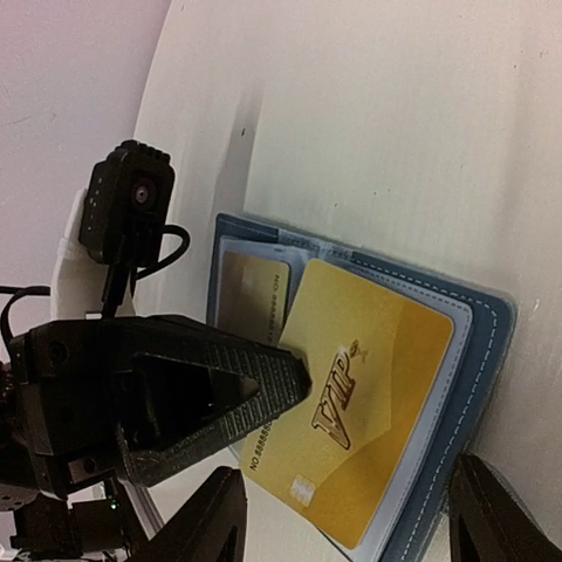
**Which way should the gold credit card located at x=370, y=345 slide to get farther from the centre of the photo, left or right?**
right

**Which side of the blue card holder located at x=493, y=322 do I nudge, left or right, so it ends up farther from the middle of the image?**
left

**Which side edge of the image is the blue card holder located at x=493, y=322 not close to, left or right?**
left

